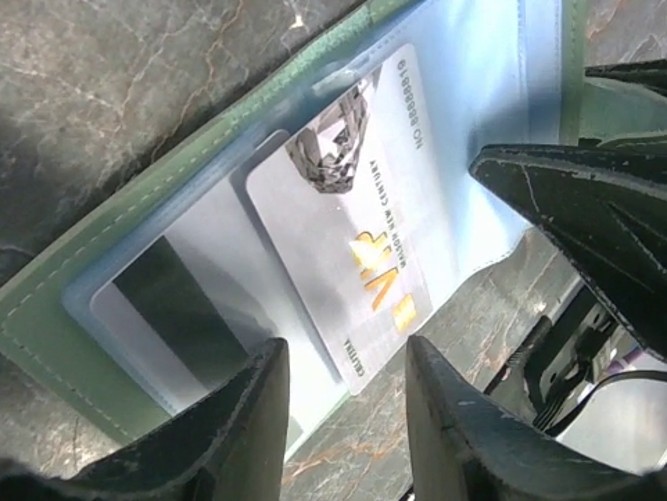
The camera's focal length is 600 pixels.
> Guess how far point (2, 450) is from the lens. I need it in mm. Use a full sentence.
Looking through the camera, point (2, 450) is about 119 mm away.
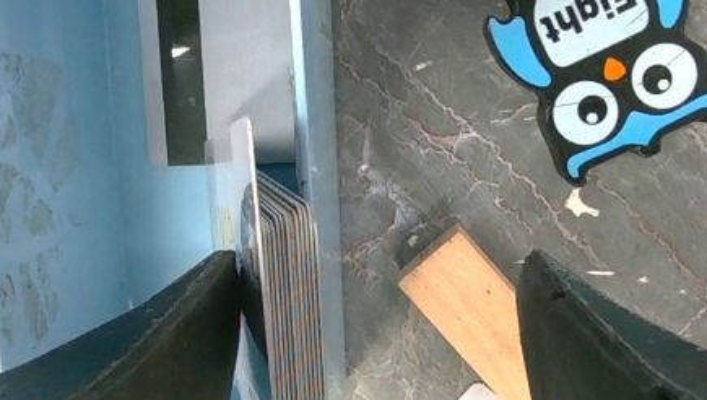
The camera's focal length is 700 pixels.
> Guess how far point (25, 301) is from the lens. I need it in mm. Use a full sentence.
Looking through the camera, point (25, 301) is about 169 mm away.
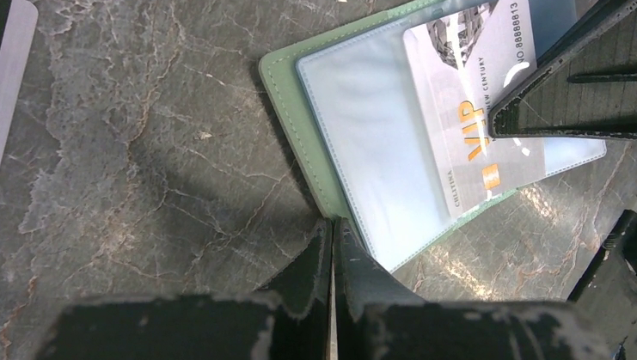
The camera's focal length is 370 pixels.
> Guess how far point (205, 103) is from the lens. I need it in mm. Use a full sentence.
Looking through the camera, point (205, 103) is about 130 mm away.
